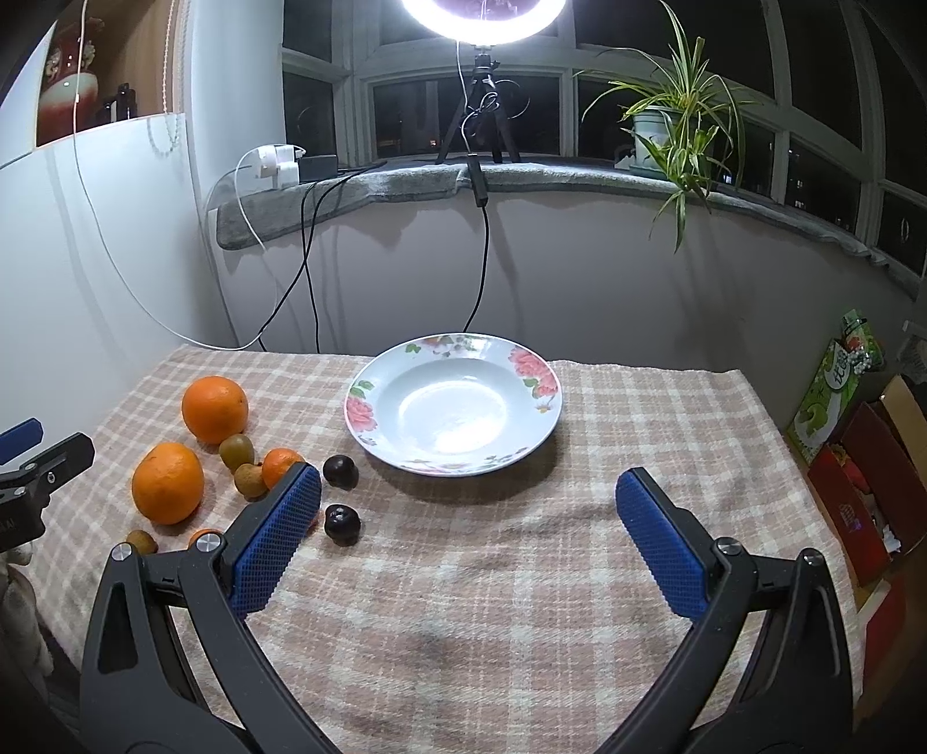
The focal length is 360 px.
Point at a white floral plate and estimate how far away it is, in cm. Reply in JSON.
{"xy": [458, 404], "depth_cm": 31.4}
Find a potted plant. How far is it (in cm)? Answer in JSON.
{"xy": [664, 116], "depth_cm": 28.1}
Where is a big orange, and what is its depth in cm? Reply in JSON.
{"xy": [214, 406], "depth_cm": 25.7}
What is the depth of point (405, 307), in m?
0.520
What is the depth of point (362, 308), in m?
0.532
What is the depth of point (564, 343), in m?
0.522
